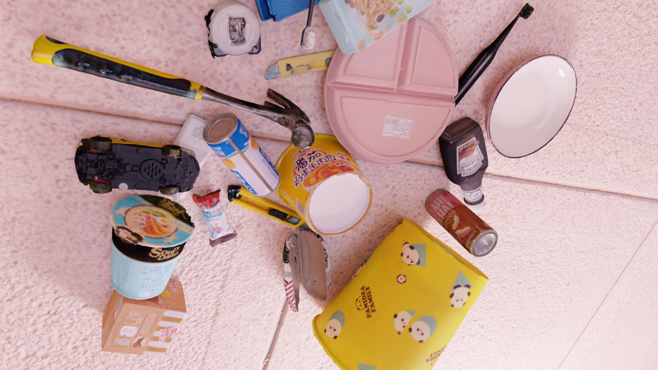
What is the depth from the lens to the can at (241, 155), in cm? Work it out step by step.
Edge pixels: (212, 118), (271, 193)
True span across the line of sight ≈ 13.4 cm
Span in pixels = √((271 - 212)² + (193 - 118)²) = 95 px
Focal length ≈ 470 px
Distance from the camera = focal length × true span / span in pixels = 470 × 13.4 / 95 = 66.3 cm
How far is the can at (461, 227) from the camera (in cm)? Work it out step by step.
Edge pixels: (428, 195), (492, 250)
True span across the line of sight ≈ 15.0 cm
Span in pixels = √((492 - 428)² + (250 - 195)²) = 84 px
Distance from the camera = focal length × true span / span in pixels = 470 × 15.0 / 84 = 83.9 cm
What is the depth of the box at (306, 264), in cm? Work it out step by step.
Edge pixels: (293, 232), (296, 311)
True span across the line of sight ≈ 13.7 cm
Span in pixels = √((296 - 293)² + (311 - 232)²) = 79 px
Distance from the camera = focal length × true span / span in pixels = 470 × 13.7 / 79 = 81.5 cm
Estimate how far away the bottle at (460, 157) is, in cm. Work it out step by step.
Edge pixels: (457, 120), (475, 209)
True span across the line of sight ≈ 16.7 cm
Span in pixels = √((475 - 457)² + (209 - 120)²) = 91 px
Distance from the camera = focal length × true span / span in pixels = 470 × 16.7 / 91 = 86.3 cm
